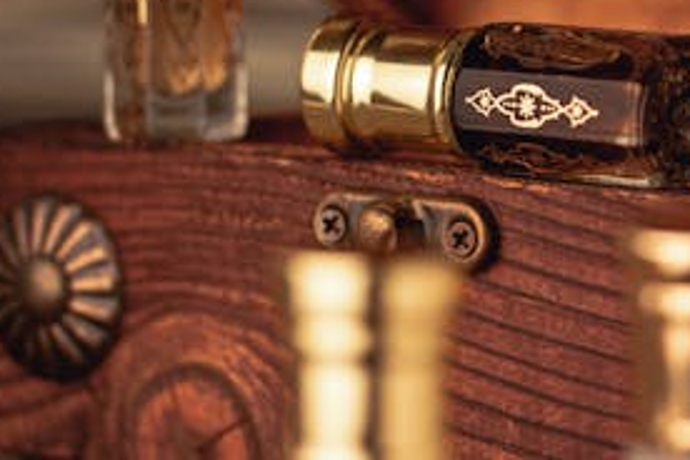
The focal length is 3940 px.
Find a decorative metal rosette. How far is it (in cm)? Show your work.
Position in the image: (53, 288)
Endpoints: (41, 198), (66, 378)
Size in the image = sqrt((66 - 41)**2 + (378 - 198)**2) = 182 px
Real size ~ 2.6 cm
Depth = focal length * real size / size in the image = 3940 * 2.6 / 182 = 56.3 cm
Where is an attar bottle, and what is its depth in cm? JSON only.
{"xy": [521, 96], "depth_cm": 51.5}
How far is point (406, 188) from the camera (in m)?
0.52
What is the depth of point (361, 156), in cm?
53.4
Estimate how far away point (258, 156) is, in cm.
54.1
